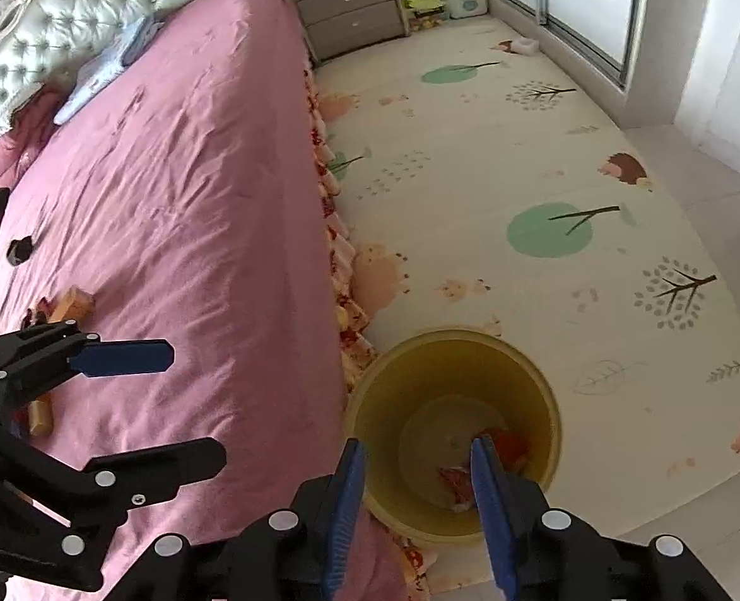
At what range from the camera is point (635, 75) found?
74.8cm

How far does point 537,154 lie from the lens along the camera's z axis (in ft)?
3.060

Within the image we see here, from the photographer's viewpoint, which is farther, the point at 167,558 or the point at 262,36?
the point at 262,36

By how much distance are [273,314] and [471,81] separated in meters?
1.179

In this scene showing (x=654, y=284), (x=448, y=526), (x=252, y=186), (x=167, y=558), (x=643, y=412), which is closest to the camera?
(x=167, y=558)

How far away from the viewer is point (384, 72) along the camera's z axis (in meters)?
1.297

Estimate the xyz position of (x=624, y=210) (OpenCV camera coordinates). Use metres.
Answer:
(0.615, -0.244, 0.793)

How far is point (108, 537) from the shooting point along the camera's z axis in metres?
0.080

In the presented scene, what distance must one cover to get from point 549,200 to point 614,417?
536 millimetres

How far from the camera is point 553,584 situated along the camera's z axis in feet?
0.179

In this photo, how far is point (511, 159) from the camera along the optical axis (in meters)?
0.946

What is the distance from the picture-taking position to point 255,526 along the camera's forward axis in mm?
73

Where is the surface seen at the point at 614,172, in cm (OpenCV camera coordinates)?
(63.4, -36.7, 84.8)

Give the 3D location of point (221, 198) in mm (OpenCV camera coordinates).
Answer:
(-169, -117, 406)

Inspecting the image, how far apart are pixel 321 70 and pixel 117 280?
1.409 m

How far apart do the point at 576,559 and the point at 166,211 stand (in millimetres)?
494

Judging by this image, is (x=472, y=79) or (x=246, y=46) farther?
(x=472, y=79)

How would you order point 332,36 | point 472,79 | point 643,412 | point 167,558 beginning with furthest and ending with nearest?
point 332,36, point 472,79, point 643,412, point 167,558

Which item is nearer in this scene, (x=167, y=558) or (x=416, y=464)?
(x=167, y=558)

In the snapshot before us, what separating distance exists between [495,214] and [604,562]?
90.6cm

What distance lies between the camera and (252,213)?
41.1 cm

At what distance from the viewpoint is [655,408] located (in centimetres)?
59.1

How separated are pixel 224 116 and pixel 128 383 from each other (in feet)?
1.256
